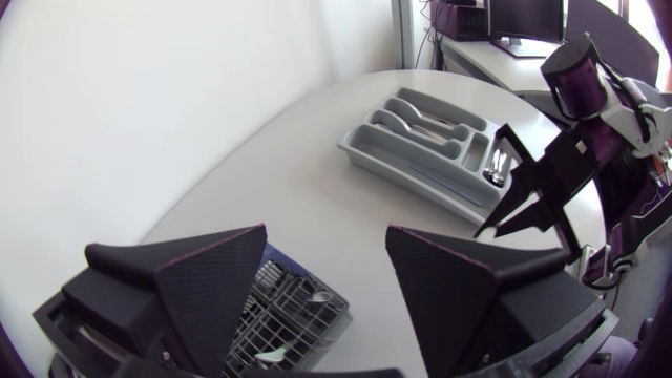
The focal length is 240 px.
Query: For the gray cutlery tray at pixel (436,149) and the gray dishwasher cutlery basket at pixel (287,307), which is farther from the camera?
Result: The gray cutlery tray.
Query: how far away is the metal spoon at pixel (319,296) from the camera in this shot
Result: 23.4 cm.
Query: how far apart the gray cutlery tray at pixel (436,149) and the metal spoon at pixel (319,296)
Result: 40.5 cm.
